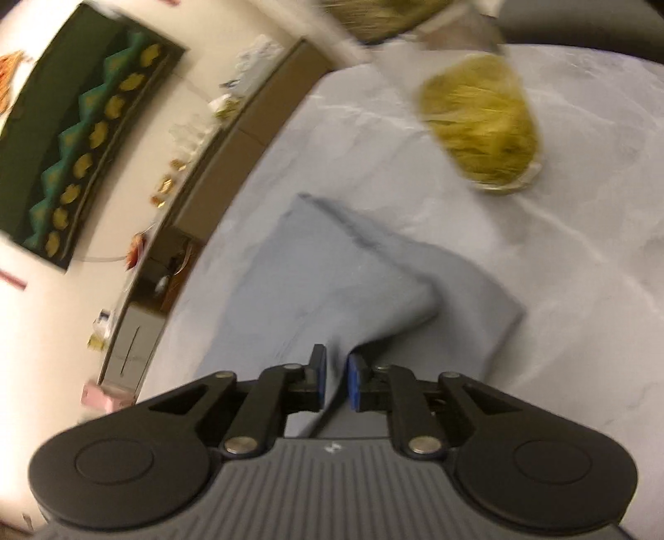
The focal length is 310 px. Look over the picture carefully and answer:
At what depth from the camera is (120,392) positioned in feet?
6.711

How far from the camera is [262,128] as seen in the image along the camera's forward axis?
151.5cm

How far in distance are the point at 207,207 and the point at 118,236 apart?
2.418 feet

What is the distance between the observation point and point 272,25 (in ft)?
5.049

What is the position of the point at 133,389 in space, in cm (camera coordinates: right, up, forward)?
(-134.3, -68.4, 174.5)

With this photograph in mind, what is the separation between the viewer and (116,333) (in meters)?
1.559

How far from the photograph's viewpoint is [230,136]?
145.4 cm

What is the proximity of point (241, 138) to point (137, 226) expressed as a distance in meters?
0.905

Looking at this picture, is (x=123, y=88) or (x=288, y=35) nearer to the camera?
(x=123, y=88)

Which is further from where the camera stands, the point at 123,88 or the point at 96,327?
the point at 96,327

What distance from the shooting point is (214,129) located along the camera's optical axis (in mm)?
1467

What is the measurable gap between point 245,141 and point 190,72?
716 millimetres

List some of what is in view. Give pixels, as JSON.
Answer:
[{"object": "pale grey table", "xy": [581, 270]}]

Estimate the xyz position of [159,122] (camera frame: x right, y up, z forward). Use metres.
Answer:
(-1.064, 1.036, 1.526)

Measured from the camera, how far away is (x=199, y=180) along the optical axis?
148.1cm

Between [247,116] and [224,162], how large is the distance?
0.924 ft

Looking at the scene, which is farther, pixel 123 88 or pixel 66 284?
pixel 66 284

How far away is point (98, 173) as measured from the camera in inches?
55.23
